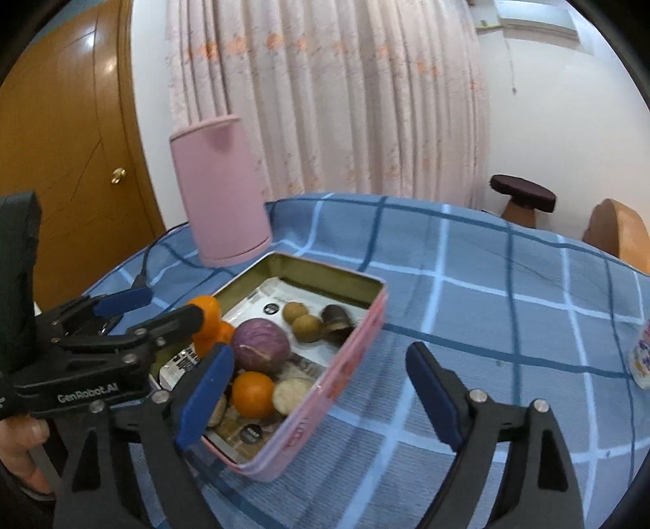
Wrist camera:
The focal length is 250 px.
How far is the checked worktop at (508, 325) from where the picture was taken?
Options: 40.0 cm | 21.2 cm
21.2 cm
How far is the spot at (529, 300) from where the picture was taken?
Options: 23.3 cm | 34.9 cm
23.3 cm
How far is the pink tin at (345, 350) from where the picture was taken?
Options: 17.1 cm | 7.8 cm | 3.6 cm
17.1 cm
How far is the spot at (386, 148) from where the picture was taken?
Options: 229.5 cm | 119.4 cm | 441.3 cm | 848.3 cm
119.4 cm
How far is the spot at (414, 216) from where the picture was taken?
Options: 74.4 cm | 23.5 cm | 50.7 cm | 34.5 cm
34.5 cm
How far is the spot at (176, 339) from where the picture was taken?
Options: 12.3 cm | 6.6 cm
12.3 cm
